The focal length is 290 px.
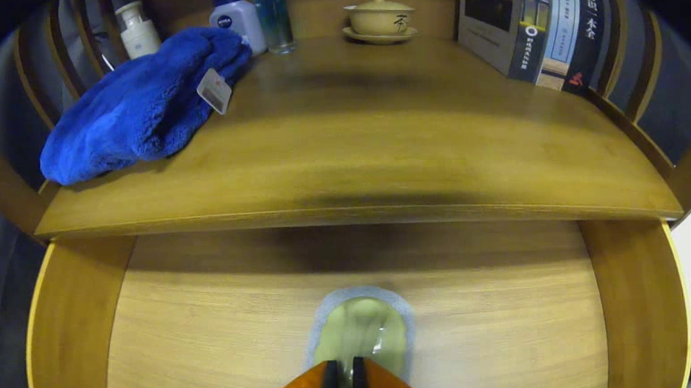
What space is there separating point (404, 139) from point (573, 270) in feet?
0.77

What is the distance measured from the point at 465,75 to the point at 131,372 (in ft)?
1.54

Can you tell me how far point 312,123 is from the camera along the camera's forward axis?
188mm

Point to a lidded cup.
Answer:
(379, 15)

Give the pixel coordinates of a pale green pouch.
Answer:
(361, 331)

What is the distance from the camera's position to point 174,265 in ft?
0.87

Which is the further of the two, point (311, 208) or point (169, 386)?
point (169, 386)

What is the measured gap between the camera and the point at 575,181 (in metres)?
0.14

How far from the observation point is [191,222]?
0.14m

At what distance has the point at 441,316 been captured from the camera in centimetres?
21.0

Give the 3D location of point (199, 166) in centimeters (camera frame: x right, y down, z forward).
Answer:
(-9.2, -2.4, 17.0)

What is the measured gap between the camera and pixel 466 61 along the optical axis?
27.9 centimetres

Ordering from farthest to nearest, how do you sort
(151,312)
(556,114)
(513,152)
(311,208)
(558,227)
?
1. (558,227)
2. (151,312)
3. (556,114)
4. (513,152)
5. (311,208)

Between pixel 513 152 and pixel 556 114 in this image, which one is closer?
pixel 513 152

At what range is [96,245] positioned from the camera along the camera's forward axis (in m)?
0.22

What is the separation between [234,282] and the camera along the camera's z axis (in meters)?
0.25

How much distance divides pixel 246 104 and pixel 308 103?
0.06m

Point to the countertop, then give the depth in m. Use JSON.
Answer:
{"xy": [389, 150], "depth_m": 0.162}

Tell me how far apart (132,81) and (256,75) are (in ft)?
0.45

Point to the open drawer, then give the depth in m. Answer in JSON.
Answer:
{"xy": [192, 347], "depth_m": 0.201}

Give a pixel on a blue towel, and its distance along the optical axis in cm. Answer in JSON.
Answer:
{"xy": [139, 105], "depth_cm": 14.6}

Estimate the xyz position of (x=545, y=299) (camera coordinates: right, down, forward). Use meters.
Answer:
(0.186, 0.100, 0.206)
